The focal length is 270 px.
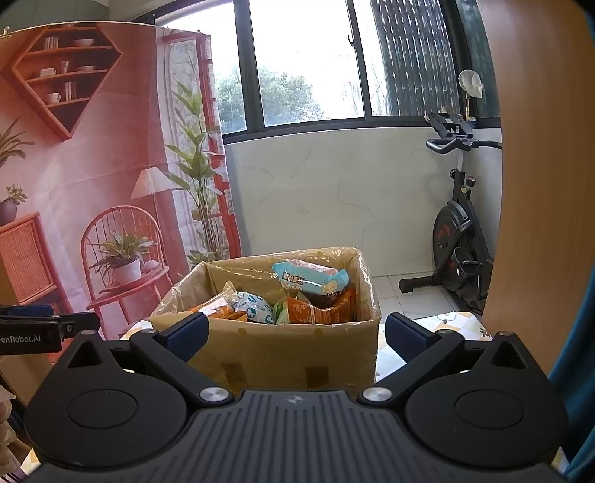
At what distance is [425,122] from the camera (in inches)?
58.51

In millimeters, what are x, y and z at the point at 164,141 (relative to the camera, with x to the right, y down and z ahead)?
(-600, -486, 1117)

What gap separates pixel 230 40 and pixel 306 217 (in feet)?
4.453

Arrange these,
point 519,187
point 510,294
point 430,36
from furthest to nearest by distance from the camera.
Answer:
point 430,36
point 510,294
point 519,187

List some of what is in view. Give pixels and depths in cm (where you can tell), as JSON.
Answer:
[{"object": "brown box", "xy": [282, 345], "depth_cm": 30.0}, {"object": "exercise bike", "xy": [461, 256], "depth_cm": 94.3}, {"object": "light blue pack", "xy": [312, 278], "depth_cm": 41.4}, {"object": "wood panel", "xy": [542, 185]}, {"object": "window", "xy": [305, 63]}]

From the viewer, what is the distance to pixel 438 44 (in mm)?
1330

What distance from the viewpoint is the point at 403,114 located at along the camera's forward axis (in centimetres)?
155.1

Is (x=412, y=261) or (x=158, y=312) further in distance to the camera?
(x=412, y=261)

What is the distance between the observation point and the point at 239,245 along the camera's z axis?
159.2 cm

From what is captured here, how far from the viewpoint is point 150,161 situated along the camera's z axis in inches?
42.30

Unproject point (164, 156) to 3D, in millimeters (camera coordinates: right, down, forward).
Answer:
(-601, -413, 1131)

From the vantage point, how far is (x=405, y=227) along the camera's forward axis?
1647 mm

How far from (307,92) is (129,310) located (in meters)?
1.593

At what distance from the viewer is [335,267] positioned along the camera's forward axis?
473 mm

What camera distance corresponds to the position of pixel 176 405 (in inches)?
1.95

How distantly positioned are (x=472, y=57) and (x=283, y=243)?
1823 mm

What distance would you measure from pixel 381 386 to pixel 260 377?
308mm

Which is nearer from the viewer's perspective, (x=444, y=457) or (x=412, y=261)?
(x=444, y=457)
